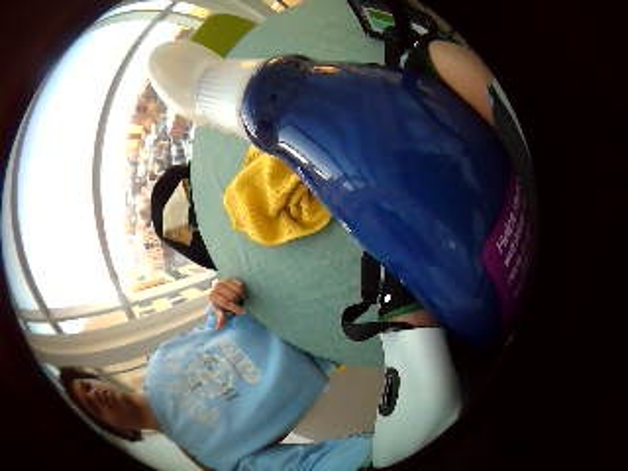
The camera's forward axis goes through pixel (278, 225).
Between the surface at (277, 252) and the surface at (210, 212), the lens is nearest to the surface at (277, 252).
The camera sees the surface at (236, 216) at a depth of 0.33 metres.
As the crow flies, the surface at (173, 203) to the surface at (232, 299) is 0.56 metres.
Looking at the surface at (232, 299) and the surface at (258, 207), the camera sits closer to the surface at (258, 207).
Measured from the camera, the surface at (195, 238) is 0.72 metres away.
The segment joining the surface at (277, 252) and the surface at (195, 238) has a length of 0.61 metres.
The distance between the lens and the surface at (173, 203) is 0.62 metres.
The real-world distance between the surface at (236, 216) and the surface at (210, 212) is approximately 0.15 metres.
